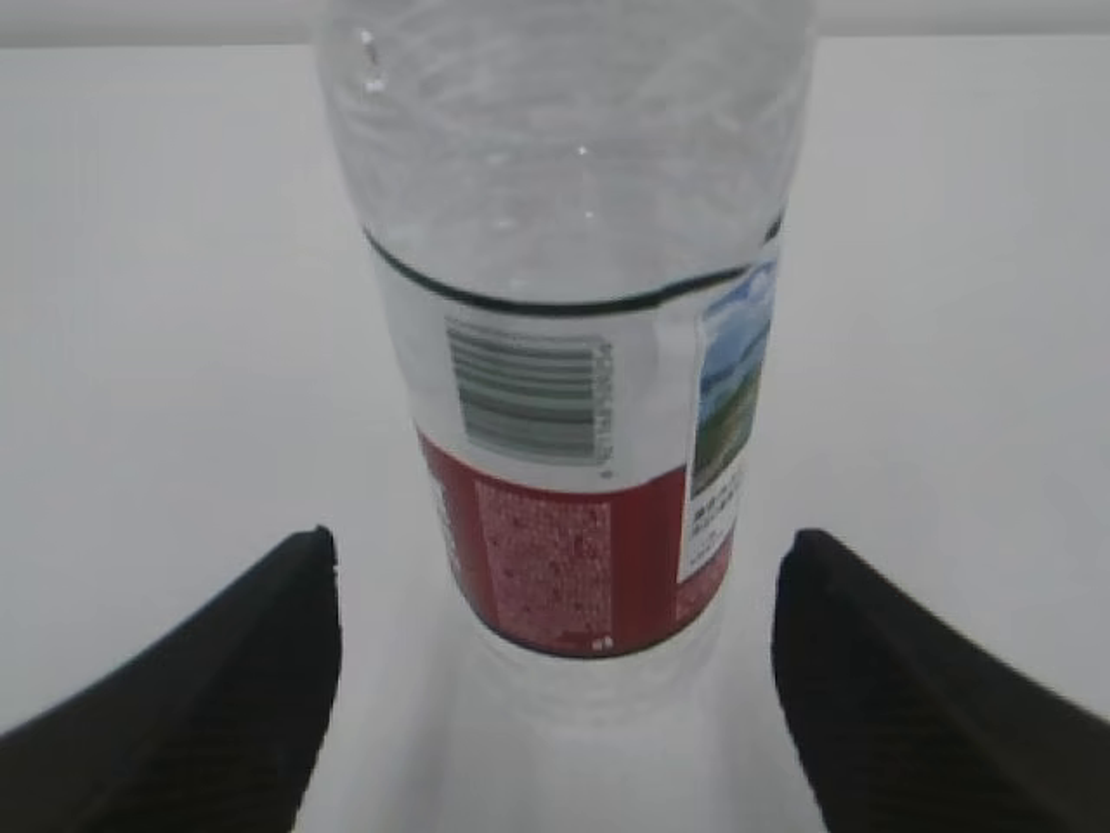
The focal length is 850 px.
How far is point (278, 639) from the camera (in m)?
0.095
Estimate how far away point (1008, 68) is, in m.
0.416
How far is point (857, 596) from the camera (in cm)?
9.5
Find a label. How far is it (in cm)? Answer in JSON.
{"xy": [583, 429], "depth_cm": 12.3}
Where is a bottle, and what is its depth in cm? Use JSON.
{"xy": [633, 308], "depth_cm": 10.7}
